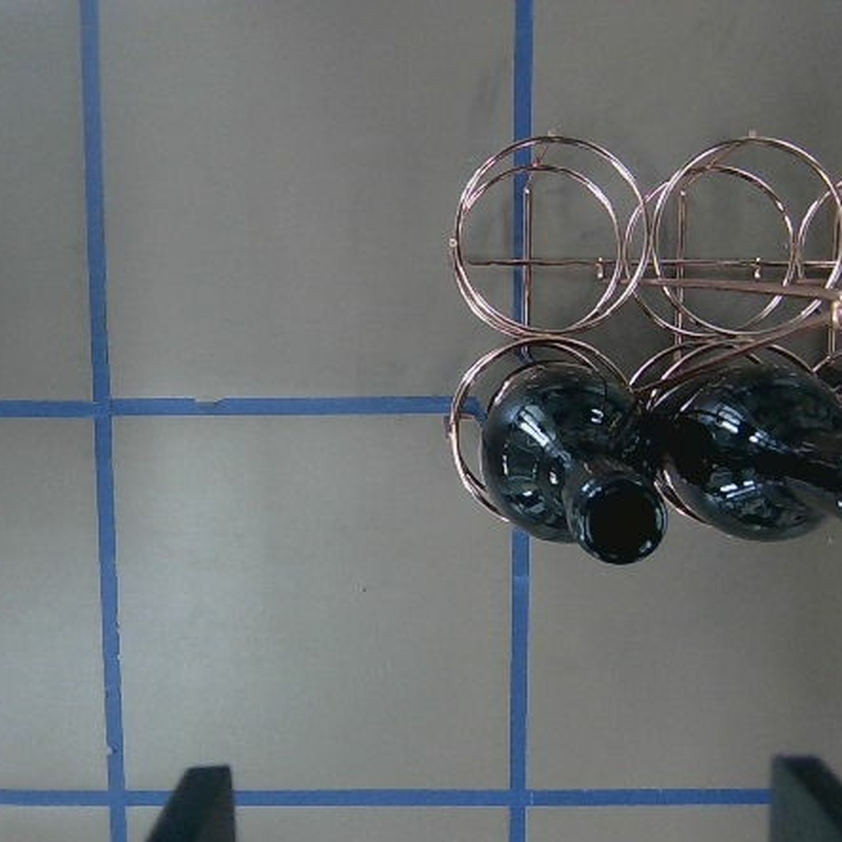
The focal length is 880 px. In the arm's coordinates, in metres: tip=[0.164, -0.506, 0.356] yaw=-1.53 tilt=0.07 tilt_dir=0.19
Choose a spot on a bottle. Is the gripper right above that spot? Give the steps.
Bottle: pixel (585, 465)
Going straight down, the gripper lands at: (459, 526)
Error right in the image ≈ 0.037 m
Error up in the image ≈ 0.048 m
Image right, in the arm's axes = (cos(yaw), sin(yaw)) = (cos(-1.53), sin(-1.53)) = (0.041, -0.999)
Image up, in the arm's axes = (-sin(yaw), cos(yaw)) = (0.999, 0.041)
Move = error right × image right + error up × image up = 0.037 × (0.041, -0.999) + 0.048 × (0.999, 0.041) = (0.049, -0.035) m
New position = tip + move = (0.164, -0.506) + (0.049, -0.035) = (0.213, -0.541) m
Distance to move = √(0.049² + (-0.035)²) = 0.060 m
Lined up (within 0.02 m)? 0.060 ≥ 0.02, so no
